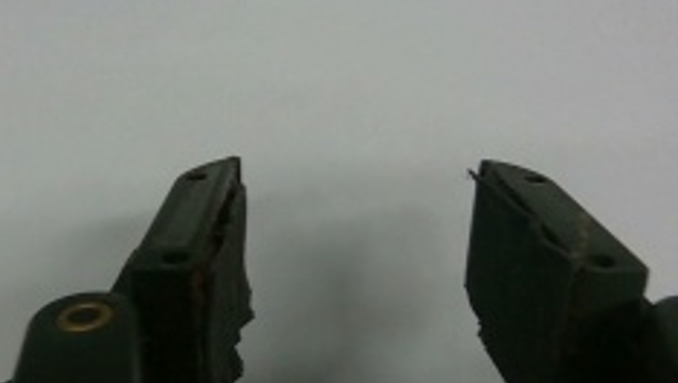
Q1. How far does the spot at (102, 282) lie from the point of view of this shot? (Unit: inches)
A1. Its depth is about 6.0 inches.

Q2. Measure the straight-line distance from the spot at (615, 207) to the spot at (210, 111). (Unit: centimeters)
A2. Around 11.7 centimeters, point to point.

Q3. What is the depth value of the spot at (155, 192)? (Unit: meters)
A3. I'd estimate 0.165 meters.

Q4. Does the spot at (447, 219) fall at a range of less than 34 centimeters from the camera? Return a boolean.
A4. true

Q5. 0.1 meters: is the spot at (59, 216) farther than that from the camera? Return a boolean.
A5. true

